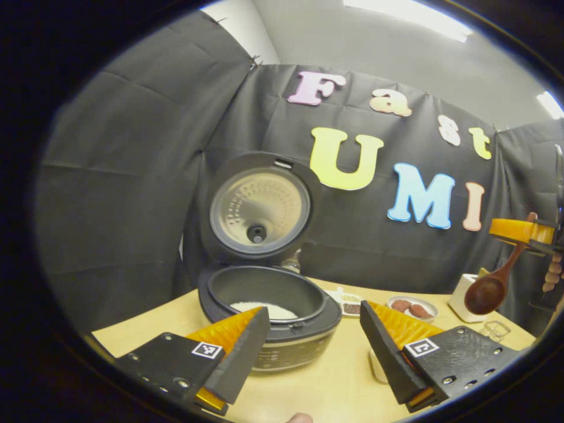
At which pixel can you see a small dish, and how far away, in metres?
[348, 304], 0.566 metres

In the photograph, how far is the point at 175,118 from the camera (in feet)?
2.195

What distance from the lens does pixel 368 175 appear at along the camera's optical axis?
842 mm

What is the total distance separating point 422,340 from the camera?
0.174 ft

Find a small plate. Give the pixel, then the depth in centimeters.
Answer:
(414,308), 49.7 centimeters

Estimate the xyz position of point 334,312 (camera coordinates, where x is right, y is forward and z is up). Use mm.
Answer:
(84, 274, -201)

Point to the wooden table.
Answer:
[325, 382]

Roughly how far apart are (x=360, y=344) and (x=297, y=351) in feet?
0.911

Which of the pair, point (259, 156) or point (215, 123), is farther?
point (215, 123)

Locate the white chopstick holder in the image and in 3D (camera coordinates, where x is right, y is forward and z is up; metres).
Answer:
(459, 298), at (0.729, 0.438, -0.432)

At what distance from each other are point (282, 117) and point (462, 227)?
4.154 ft

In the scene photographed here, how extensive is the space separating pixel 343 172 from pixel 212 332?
91.3cm

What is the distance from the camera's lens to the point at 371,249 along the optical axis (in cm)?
83.3

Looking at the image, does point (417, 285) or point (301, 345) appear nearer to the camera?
point (301, 345)

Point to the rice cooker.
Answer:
(272, 317)

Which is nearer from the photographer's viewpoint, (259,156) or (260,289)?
(259,156)

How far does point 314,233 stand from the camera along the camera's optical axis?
882 millimetres

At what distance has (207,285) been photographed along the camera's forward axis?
0.964 ft

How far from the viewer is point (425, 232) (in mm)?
770

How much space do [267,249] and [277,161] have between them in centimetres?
24.7

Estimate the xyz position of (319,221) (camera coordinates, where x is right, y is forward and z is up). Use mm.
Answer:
(180, 879, -56)

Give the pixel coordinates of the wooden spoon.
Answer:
[486,291]

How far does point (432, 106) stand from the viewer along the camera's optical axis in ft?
2.404
